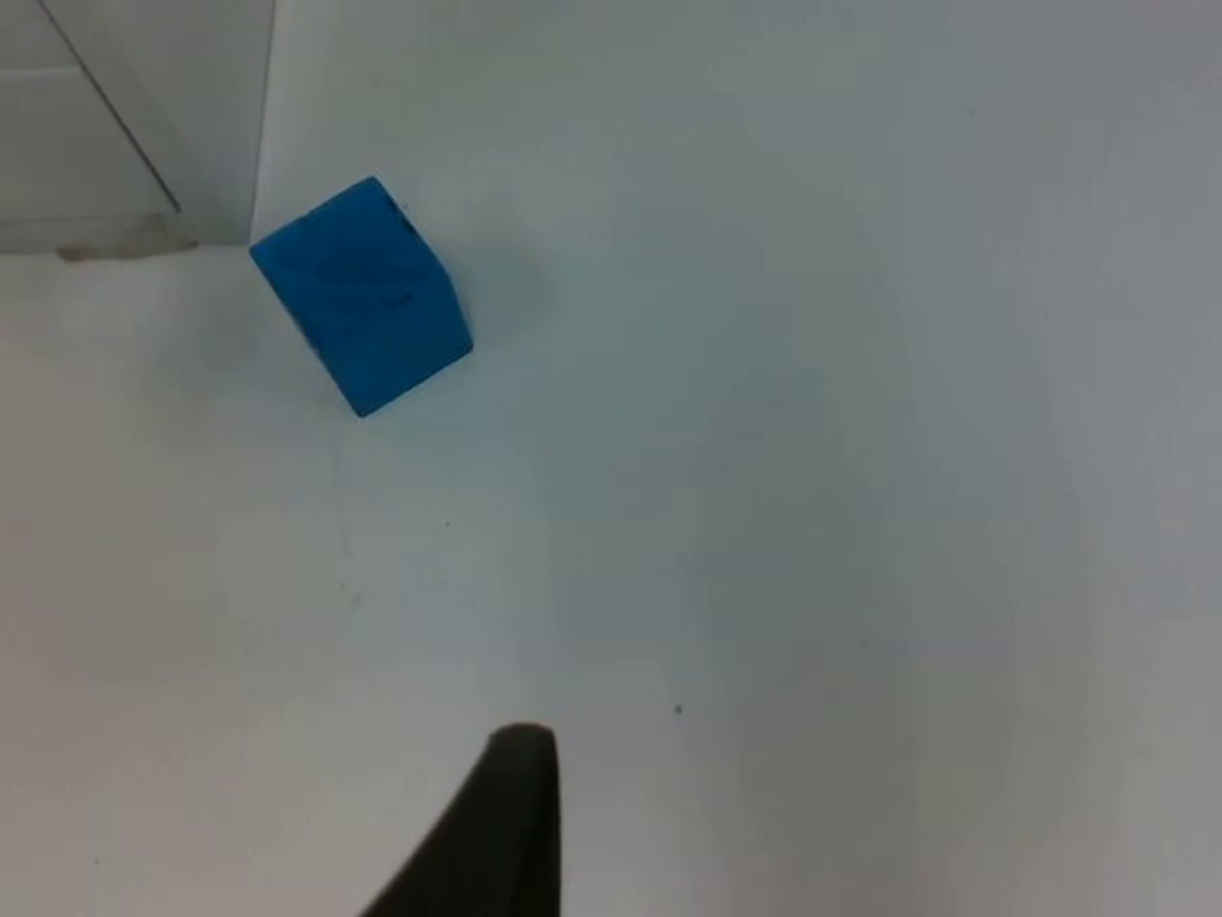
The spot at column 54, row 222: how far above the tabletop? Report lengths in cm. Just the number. 2
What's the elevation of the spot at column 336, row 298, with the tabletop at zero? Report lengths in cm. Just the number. 5
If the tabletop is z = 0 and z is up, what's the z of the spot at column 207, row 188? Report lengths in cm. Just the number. 3
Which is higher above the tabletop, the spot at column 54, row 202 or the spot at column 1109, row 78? spot at column 54, row 202
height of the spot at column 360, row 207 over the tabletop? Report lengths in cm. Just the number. 5
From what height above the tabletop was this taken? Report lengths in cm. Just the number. 37
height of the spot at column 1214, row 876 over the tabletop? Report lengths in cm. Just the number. 0
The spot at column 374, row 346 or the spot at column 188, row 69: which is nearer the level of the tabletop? spot at column 374, row 346
